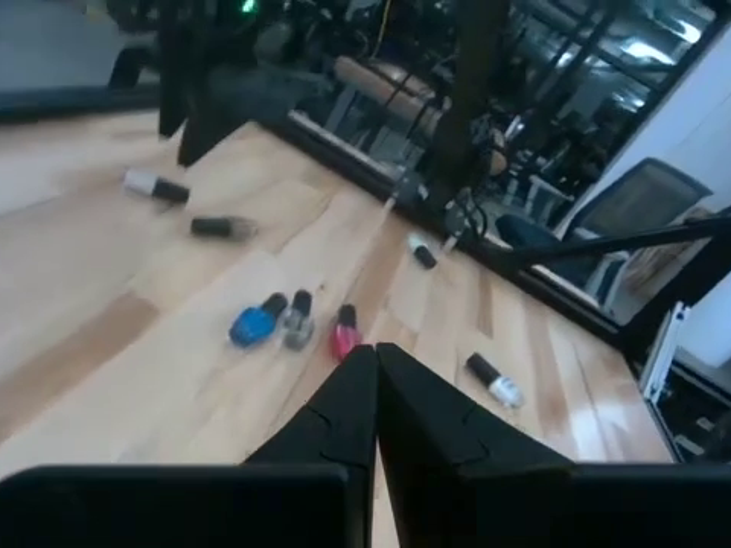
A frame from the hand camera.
The surface at (366, 81) to the surface at (541, 66), how far, in centimetres? 190.5
Find the distance between the surface at (651, 375) and the camera. Measure in centimetres. 67.3
Estimate depth: the surface at (248, 87). Measure in centimetres. 33.4
Between the surface at (203, 384) and the surface at (651, 375), how far is it, in centimetres? 61.2
Depth of the surface at (366, 81) from the viewer, in centimetres? 206.3
Which of the surface at (203, 384) or the surface at (570, 40) is the shorter distance from the camera? surface at (203, 384)
